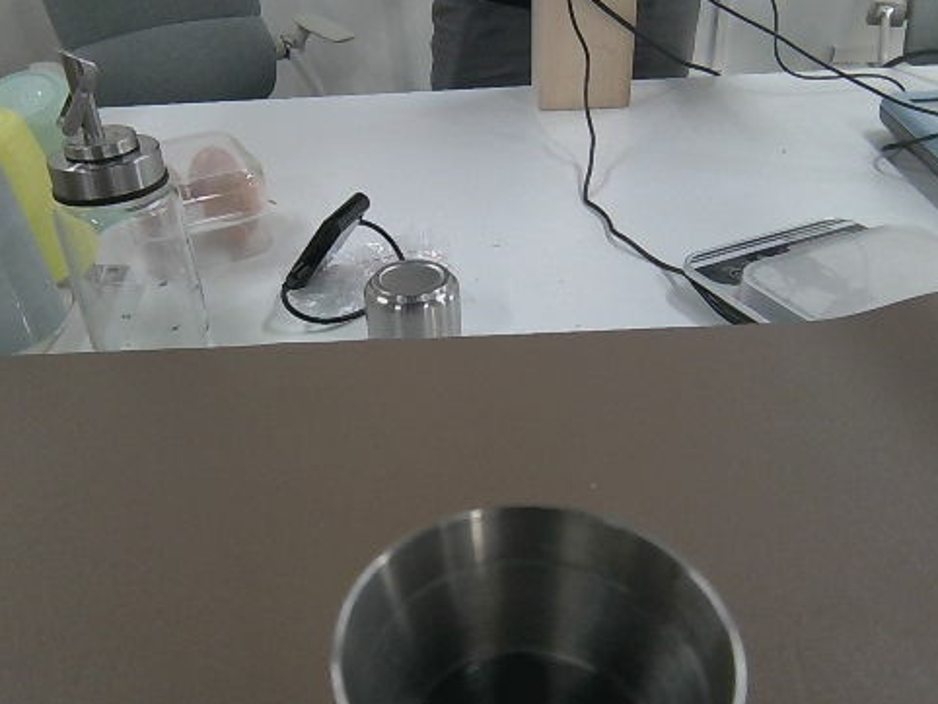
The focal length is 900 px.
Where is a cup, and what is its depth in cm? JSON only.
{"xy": [541, 677], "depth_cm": 13.1}
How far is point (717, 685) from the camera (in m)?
0.108
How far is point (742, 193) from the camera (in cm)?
74.5
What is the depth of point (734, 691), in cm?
10.2
